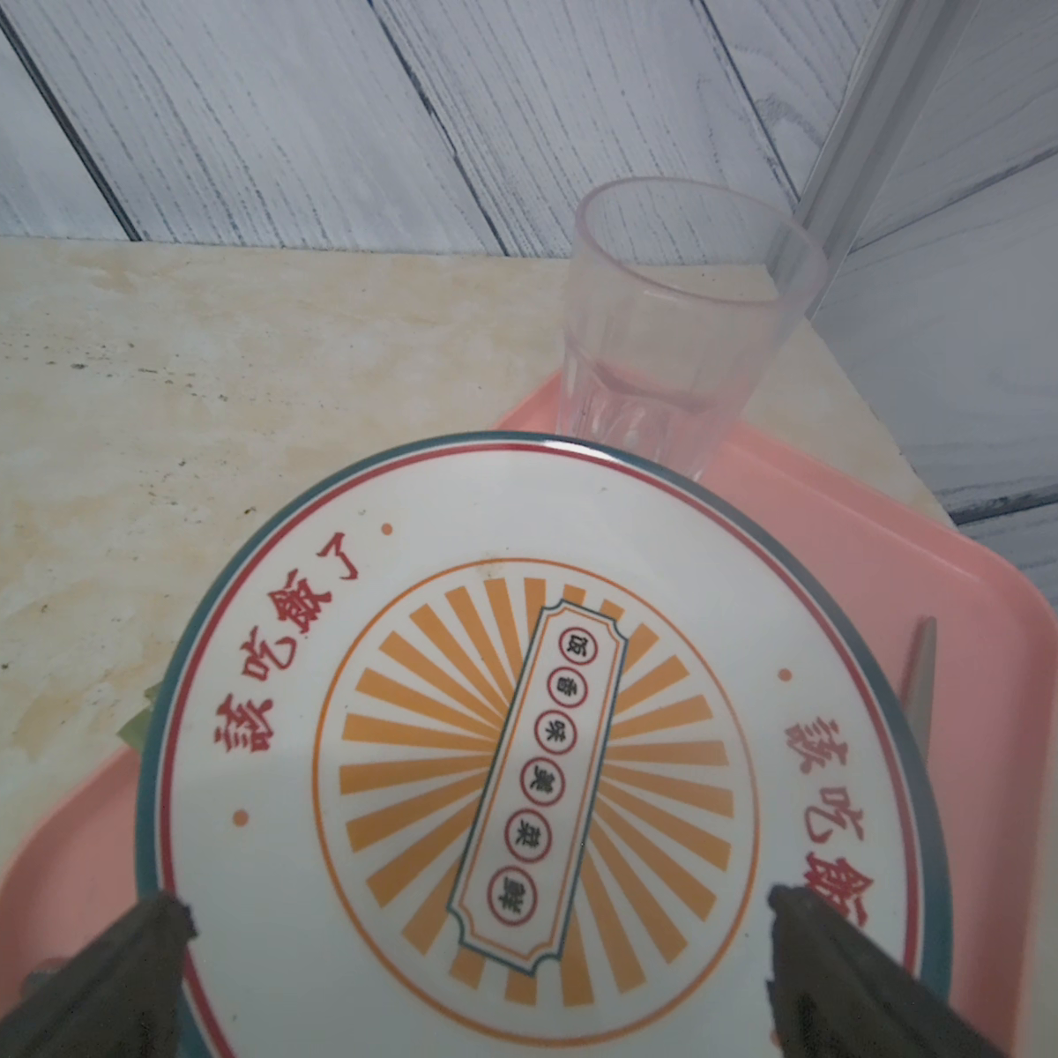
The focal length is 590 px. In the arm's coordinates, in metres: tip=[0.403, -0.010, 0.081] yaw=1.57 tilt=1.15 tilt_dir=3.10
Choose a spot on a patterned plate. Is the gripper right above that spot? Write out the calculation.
Patterned plate: pixel (526, 714)
Spot straight below the gripper: (465, 956)
Gap right in the picture ≈ 0.017 m
Gap up in the picture ≈ 0.056 m
Picture right, in the arm's axes = (cos(yaw), sin(yaw)) = (cos(1.57), sin(1.57)) = (0.001, 1.000)
Picture up, in the arm's axes = (-sin(yaw), cos(yaw)) = (-1.000, 0.001)
Move = gap right * picture right + gap up * picture up = 0.017 * (0.001, 1.000) + 0.056 * (-1.000, 0.001) = (-0.056, 0.017) m
Target = tip + move = (0.403, -0.010) + (-0.056, 0.017) = (0.347, 0.007) m
Distance to move = sqrt((-0.056)^2 + 0.017^2) = 0.059 m
Lined up (within 0.02 m)? 0.059 >= 0.02, so no
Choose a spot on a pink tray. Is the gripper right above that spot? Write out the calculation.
Pink tray: pixel (897, 567)
Spot straight below the gripper: (465, 956)
Gap right in the picture ≈ 0.175 m
Gap up in the picture ≈ 0.131 m
Picture right, in the arm's axes = (cos(yaw), sin(yaw)) = (cos(1.57), sin(1.57)) = (0.001, 1.000)
Picture up, in the arm's axes = (-sin(yaw), cos(yaw)) = (-1.000, 0.001)
Move = gap right * picture right + gap up * picture up = 0.175 * (0.001, 1.000) + 0.131 * (-1.000, 0.001) = (-0.131, 0.175) m
Target = tip + move = (0.403, -0.010) + (-0.131, 0.175) = (0.272, 0.165) m
Distance to move = sqrt((-0.131)^2 + 0.175^2) = 0.219 m
Lined up (within 0.02 m)? 0.219 >= 0.02, so no
